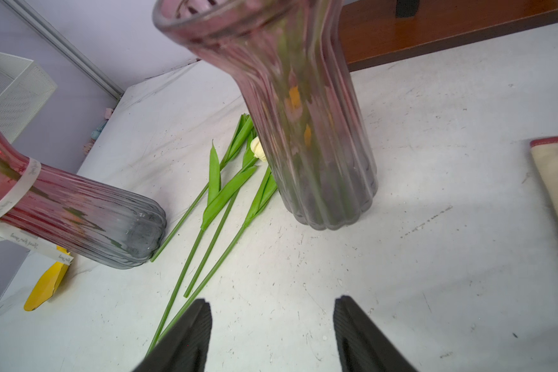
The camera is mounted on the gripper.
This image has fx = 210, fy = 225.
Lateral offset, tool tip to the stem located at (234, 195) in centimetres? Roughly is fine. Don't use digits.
left by five centimetres
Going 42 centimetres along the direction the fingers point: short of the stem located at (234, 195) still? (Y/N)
N
